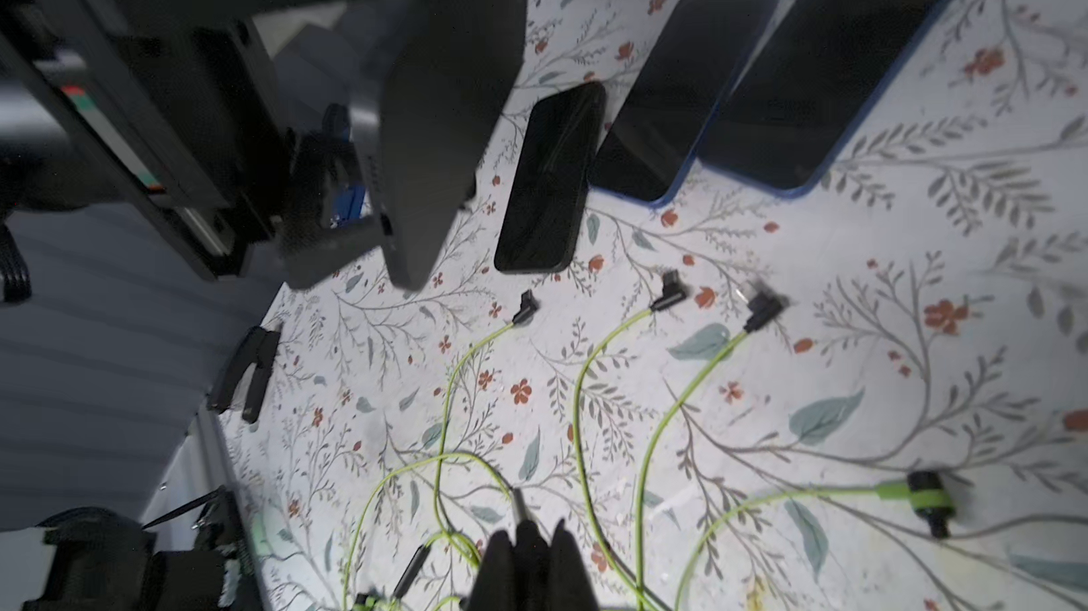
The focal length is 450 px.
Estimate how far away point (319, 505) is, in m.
0.39
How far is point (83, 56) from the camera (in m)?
0.10
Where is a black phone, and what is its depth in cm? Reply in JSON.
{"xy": [546, 199], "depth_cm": 33.6}
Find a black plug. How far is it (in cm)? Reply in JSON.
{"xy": [672, 288], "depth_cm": 25.5}
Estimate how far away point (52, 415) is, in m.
0.54
